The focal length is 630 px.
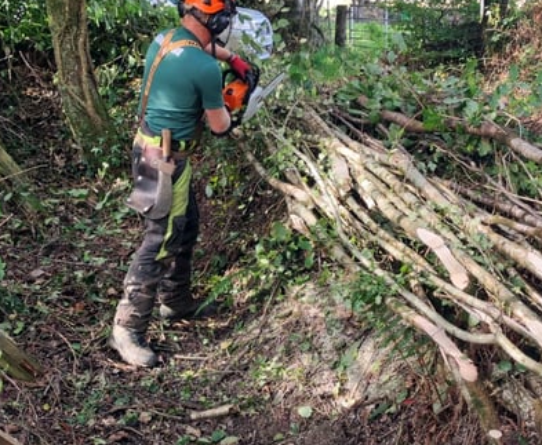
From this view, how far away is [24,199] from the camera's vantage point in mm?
4740

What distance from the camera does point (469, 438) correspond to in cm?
234

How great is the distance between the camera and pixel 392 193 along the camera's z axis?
10.0 ft

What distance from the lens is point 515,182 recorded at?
3.29 meters

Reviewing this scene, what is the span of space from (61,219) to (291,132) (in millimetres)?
2063

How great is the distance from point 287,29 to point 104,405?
8.73 meters

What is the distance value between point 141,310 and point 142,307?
17mm

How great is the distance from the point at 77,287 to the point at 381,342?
86.7 inches

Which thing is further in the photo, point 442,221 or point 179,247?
point 179,247

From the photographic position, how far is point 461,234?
2.69 metres

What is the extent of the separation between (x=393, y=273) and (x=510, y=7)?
8.79 meters

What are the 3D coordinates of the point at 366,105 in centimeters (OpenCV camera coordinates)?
(62, -76, 401)

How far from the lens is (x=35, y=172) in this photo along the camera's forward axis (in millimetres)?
5329

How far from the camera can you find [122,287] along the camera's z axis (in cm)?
421

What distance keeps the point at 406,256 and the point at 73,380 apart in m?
1.88

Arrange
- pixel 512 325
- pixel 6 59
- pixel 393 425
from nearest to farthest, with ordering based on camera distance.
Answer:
pixel 512 325
pixel 393 425
pixel 6 59

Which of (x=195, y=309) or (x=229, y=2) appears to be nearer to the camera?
(x=229, y=2)

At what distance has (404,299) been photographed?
8.49ft

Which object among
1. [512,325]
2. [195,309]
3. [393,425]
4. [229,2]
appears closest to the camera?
[512,325]

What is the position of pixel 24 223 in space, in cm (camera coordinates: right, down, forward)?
(-182, 1, 467)

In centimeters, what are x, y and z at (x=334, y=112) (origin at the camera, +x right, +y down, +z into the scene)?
(43, -74, 416)

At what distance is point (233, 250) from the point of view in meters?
4.21

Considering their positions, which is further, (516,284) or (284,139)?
(284,139)
